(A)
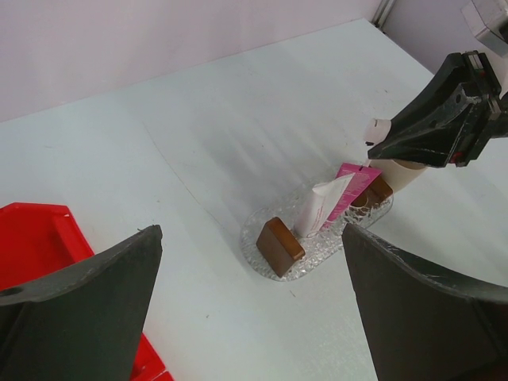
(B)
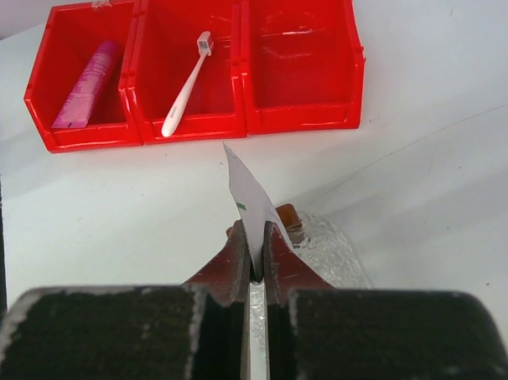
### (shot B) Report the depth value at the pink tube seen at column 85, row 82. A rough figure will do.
About 0.41 metres

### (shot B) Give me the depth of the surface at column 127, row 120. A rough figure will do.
About 0.37 metres

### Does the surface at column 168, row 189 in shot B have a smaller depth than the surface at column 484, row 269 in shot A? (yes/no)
Yes

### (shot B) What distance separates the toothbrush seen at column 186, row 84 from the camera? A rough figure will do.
About 0.38 metres

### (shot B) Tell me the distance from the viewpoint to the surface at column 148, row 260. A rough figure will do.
About 0.35 metres

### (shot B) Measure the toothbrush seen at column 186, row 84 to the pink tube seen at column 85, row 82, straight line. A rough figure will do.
About 0.13 metres

